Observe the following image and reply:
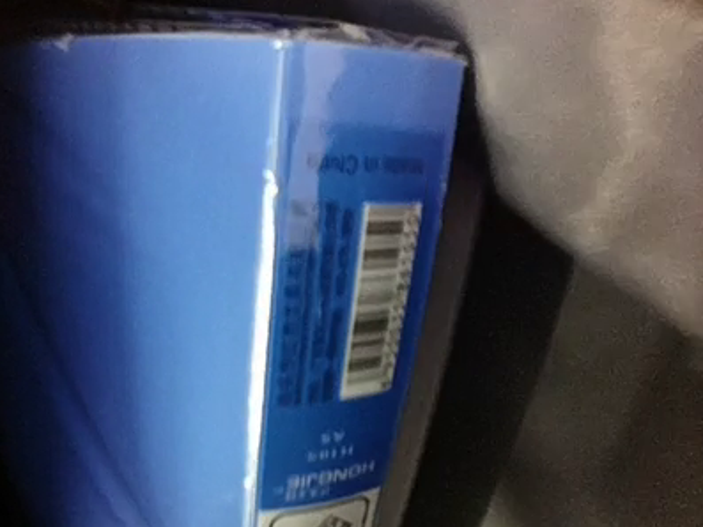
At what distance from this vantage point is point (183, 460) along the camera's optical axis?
75 millimetres

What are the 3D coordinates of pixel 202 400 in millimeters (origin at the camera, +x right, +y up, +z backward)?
(-18, -16, -69)

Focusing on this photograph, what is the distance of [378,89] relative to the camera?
6.1 centimetres

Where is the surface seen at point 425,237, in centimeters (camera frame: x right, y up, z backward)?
(0.8, 0.3, -6.7)

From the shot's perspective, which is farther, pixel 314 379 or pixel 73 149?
pixel 73 149

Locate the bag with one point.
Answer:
(652, 160)

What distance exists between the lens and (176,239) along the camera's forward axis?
0.07 meters

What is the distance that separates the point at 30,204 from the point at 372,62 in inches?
2.87

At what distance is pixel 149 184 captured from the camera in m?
0.07

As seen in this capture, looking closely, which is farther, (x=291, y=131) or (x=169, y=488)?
(x=169, y=488)

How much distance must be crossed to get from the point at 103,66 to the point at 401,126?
0.04m

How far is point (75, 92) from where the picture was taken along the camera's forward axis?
0.08 m

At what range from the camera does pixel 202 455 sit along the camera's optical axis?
0.234 ft

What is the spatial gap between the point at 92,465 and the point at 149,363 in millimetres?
36

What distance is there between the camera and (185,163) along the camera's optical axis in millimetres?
66

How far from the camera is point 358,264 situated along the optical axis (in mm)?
63

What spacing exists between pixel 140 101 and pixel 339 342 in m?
0.04

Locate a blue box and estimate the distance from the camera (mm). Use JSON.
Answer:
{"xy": [158, 285], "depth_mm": 73}

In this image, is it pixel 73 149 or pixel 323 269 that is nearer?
pixel 323 269
